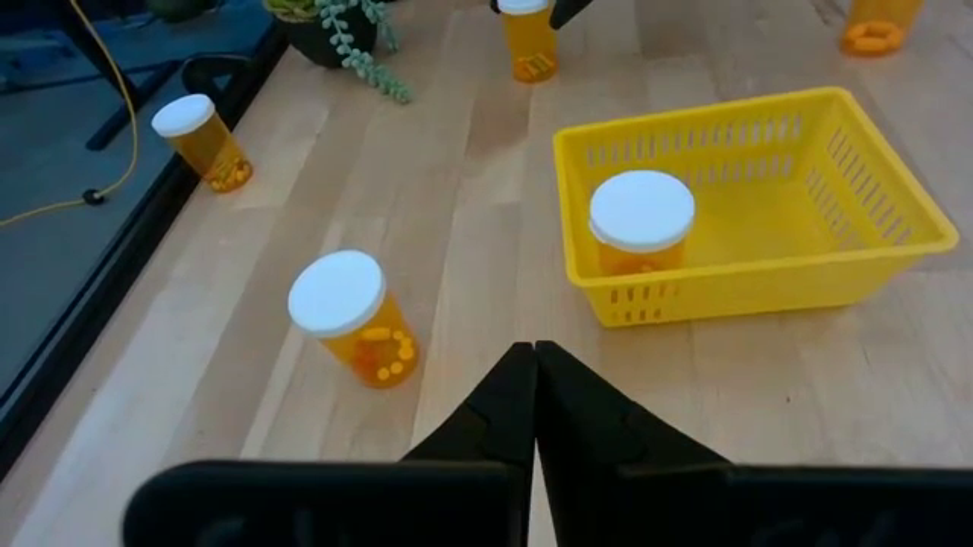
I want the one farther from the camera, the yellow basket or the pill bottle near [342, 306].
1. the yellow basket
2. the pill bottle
1.
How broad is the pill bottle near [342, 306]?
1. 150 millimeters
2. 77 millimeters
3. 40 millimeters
3.
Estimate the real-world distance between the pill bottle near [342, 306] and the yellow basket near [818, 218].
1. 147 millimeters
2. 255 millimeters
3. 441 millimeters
2.
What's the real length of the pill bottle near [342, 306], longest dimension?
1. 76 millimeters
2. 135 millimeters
1.
